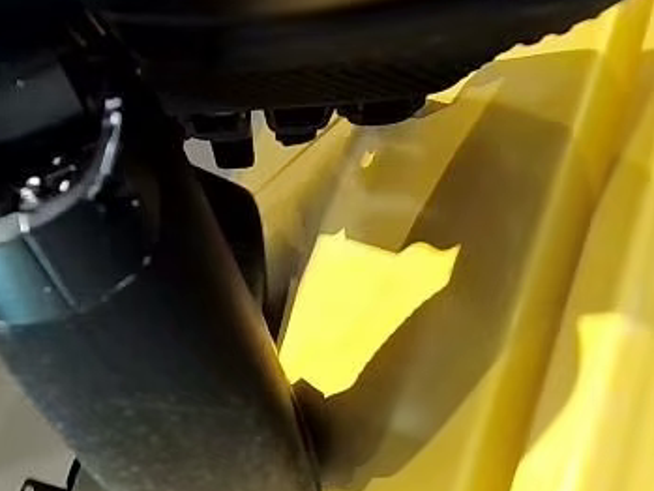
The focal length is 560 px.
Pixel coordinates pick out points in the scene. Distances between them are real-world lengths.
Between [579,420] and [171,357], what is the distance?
60mm

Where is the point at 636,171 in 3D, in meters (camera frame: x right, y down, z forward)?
(0.048, -0.012, 0.101)

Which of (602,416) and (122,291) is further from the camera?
(602,416)

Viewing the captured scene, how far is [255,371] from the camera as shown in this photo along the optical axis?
7.5 centimetres

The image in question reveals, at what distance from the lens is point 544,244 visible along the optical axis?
100 mm

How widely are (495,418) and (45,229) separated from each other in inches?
2.93

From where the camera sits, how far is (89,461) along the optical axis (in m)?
0.07

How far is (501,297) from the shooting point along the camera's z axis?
0.10m

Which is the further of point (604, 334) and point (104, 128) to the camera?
point (604, 334)

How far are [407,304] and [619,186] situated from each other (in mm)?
40

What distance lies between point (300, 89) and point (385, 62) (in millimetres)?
10

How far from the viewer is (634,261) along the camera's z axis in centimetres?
9.5

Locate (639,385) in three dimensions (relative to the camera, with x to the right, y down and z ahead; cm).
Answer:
(4.5, 2.1, 9.2)

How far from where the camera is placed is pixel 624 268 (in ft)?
0.31

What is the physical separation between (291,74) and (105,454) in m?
0.05

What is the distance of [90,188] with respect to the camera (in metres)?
0.05

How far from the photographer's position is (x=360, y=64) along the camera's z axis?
63 millimetres

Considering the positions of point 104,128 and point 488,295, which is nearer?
point 104,128

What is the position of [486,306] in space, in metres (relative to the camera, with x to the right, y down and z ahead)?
(0.027, 0.011, 0.103)

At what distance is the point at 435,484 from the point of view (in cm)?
9.7
